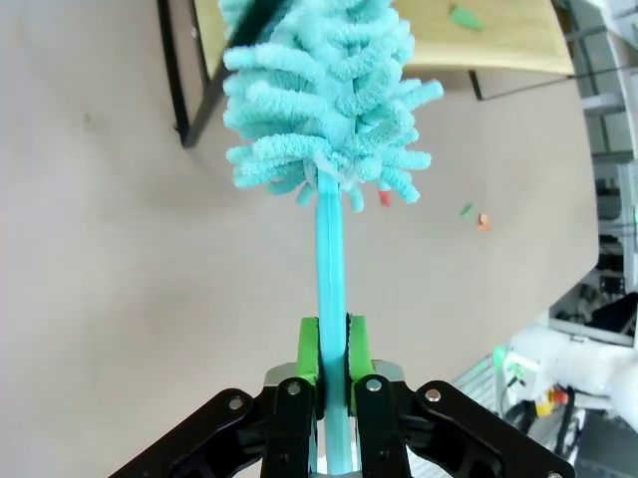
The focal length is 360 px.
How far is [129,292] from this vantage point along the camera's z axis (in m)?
0.293

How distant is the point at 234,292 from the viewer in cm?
33.9

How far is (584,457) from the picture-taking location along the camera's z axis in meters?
2.418

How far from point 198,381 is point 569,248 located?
0.746 metres

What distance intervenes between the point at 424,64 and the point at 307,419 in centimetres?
23.4

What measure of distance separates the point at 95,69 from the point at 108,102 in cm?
4.0

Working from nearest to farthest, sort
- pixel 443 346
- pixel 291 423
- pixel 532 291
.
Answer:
pixel 291 423, pixel 443 346, pixel 532 291

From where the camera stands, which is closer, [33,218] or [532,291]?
[33,218]

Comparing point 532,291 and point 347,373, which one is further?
point 532,291

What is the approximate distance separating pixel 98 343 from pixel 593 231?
1.005 meters

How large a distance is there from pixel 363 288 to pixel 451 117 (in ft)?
0.881

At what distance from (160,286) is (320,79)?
0.263m

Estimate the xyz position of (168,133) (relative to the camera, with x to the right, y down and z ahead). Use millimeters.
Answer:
(-145, -112, 299)

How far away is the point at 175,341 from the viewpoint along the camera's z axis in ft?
1.033

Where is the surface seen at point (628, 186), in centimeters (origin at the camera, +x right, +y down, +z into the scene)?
(156.5, -35.2, 136.8)

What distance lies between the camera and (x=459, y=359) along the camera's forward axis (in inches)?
19.68

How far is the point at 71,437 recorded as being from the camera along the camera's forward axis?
264mm

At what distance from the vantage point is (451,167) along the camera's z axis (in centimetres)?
45.7

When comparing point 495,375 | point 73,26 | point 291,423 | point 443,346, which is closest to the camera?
point 291,423

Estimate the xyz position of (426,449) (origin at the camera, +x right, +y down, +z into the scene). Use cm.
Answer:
(3.1, 6.1, 9.9)

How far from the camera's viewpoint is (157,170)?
297mm

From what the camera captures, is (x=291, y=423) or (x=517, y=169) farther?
(x=517, y=169)

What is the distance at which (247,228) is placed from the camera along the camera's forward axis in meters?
0.340
